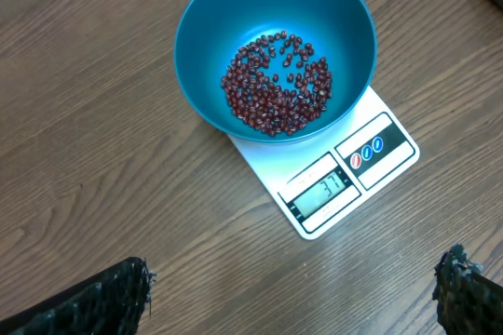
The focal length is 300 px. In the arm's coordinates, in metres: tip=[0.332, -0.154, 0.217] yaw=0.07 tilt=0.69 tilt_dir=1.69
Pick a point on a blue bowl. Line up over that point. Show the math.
Blue bowl: pixel (223, 23)
Spot straight below the gripper: (301, 250)
Gap right in the picture ≈ -0.076 m
Gap up in the picture ≈ 0.212 m
Picture right, in the arm's axes = (cos(yaw), sin(yaw)) = (cos(0.07), sin(0.07)) = (0.998, 0.070)
Picture up, in the arm's axes = (-sin(yaw), cos(yaw)) = (-0.070, 0.998)
Move = gap right * picture right + gap up * picture up = -0.076 * (0.998, 0.070) + 0.212 * (-0.070, 0.998) = (-0.091, 0.206) m
Target = tip + move = (0.332, -0.154) + (-0.091, 0.206) = (0.241, 0.052) m
Distance to move = sqrt((-0.091)^2 + 0.206^2) = 0.225 m
Lined up to begin with (within 0.02 m)? 0.225 >= 0.02, so no
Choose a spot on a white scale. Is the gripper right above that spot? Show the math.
White scale: pixel (322, 173)
Spot straight below the gripper: (301, 250)
Gap right in the picture ≈ 0.021 m
Gap up in the picture ≈ 0.076 m
Picture right, in the arm's axes = (cos(yaw), sin(yaw)) = (cos(0.07), sin(0.07)) = (0.998, 0.070)
Picture up, in the arm's axes = (-sin(yaw), cos(yaw)) = (-0.070, 0.998)
Move = gap right * picture right + gap up * picture up = 0.021 * (0.998, 0.070) + 0.076 * (-0.070, 0.998) = (0.016, 0.077) m
Target = tip + move = (0.332, -0.154) + (0.016, 0.077) = (0.348, -0.077) m
Distance to move = sqrt(0.016^2 + 0.077^2) = 0.079 m
Lined up (within 0.02 m)? 0.079 >= 0.02, so no
